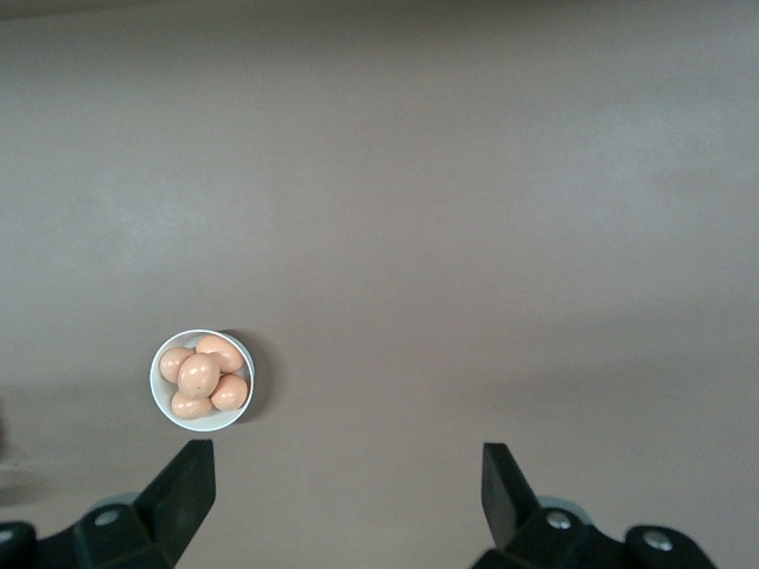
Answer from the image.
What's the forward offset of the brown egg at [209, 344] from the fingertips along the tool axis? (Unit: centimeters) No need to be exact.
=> 36 cm forward.
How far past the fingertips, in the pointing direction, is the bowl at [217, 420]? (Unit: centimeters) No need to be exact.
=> Approx. 36 cm.
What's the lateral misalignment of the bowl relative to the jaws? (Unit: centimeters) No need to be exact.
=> 18 cm left.
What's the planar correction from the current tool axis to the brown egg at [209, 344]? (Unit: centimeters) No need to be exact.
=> The gripper should go 18 cm left and 5 cm down.
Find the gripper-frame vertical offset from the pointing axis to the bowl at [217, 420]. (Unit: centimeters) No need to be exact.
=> For the arm to point straight at the bowl at [217, 420], its up/down shift in the tool frame is 14 cm down.
